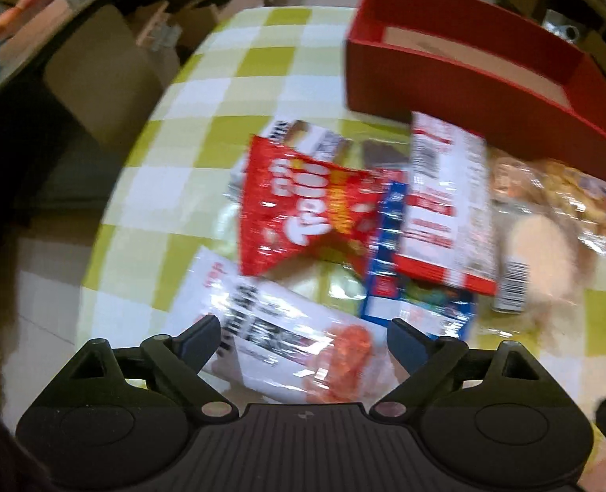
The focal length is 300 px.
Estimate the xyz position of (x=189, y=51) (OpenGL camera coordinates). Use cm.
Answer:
(-23.4, 40.3, -48.0)

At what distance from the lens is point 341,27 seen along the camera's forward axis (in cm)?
27.9

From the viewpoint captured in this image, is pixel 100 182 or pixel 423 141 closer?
pixel 423 141

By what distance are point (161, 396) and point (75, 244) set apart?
0.659m

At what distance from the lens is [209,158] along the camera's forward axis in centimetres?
22.6

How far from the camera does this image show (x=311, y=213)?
0.565ft

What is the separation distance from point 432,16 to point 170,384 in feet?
1.305

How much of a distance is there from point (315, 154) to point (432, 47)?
222 mm

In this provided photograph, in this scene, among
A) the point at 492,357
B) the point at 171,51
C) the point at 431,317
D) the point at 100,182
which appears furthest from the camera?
the point at 171,51

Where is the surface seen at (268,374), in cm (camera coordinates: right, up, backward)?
(-1.9, -7.0, -15.0)

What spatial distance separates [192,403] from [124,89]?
307 mm

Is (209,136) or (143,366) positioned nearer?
(143,366)

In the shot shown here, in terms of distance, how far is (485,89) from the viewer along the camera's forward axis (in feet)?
0.504

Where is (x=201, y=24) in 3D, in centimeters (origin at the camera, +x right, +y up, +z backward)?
(-19.4, 42.7, -42.3)

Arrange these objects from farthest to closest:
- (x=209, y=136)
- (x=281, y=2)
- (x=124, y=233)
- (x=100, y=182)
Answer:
(x=281, y=2) > (x=100, y=182) > (x=209, y=136) > (x=124, y=233)

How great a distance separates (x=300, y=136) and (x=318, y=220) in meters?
0.075

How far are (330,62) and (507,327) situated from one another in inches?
11.02

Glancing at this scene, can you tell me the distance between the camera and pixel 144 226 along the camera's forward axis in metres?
0.213

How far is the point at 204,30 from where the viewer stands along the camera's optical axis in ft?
1.437

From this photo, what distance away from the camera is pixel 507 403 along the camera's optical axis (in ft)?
0.167

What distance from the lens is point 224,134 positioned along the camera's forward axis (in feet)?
0.764

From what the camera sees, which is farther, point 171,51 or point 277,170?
point 171,51

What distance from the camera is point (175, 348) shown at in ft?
0.311
